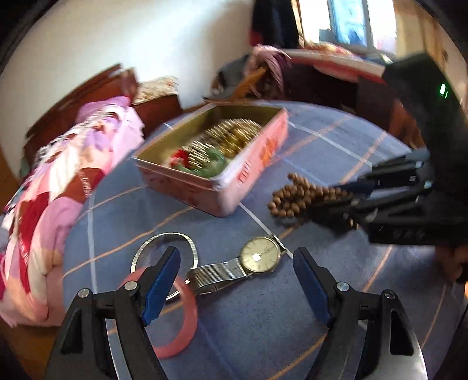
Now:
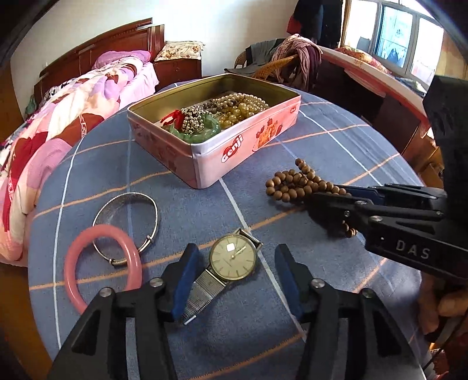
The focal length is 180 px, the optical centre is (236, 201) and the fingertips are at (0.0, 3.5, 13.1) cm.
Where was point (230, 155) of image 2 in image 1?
[244, 181]
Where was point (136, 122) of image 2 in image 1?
[148, 168]
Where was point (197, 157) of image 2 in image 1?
[218, 189]
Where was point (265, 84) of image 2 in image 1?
[250, 107]
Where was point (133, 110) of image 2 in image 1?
[141, 158]
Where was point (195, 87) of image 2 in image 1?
[189, 124]
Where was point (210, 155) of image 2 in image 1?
[229, 185]
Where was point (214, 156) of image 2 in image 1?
[232, 184]
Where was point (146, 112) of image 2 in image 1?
[152, 158]
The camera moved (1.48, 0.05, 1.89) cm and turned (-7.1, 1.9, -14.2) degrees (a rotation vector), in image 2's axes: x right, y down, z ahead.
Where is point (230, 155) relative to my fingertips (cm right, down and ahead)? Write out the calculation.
Match in image 1: (244, 181)
Lens distortion: small
Corrected for the turn = (244, 181) rotated by (7.1, -1.9, 14.2) degrees = (246, 160)
Parallax in x = 246 - 230 = 16 px
Pixels from centre = 246 - 236 = 10 px
Depth = (focal length * move right - pixels from centre * move ahead) / parallax = (180 * 1.48 - 10 * 1.89) / 16 = (266.4 - 18.9) / 16 = 247.5 / 16 = 15.5 cm
Right of the camera = (x - centre x) * depth / focal length = (230 - 236) * 15.5 / 180 = -0.5 cm
Down from the camera = (y - centre y) * depth / focal length = (155 - 201) * 15.5 / 180 = -4.0 cm
Offset = (right, down, depth) - fingertips = (-0.5, -4.0, 15.5) - (0.0, 3.5, 13.1) = (-0.5, -7.5, 2.4) cm
Between the fingers? no
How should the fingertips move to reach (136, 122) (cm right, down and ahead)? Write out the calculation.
Match in image 1: (148, 168)
Lens distortion: too large to triangulate
Depth: about 16.4 cm
Right of the camera: about -11.1 cm
Down from the camera: about -8.9 cm
Offset = (right, down, depth) - fingertips = (-11.1, -8.9, 16.4) - (0.0, 3.5, 13.1) = (-11.1, -12.4, 3.3) cm
Between the fingers? no
